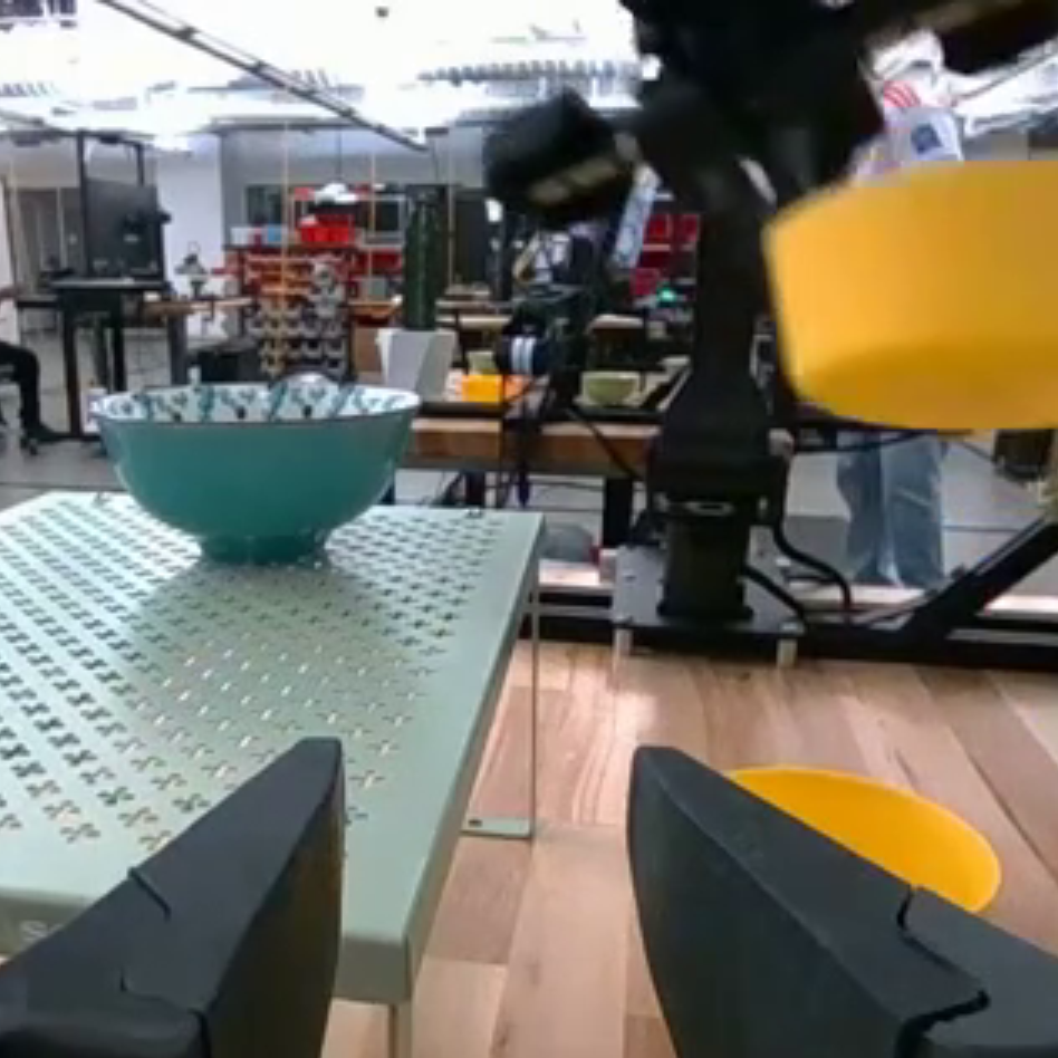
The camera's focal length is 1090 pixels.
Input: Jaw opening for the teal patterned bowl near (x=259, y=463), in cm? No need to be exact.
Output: 10 cm
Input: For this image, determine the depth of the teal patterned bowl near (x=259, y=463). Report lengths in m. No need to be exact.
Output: 0.37 m
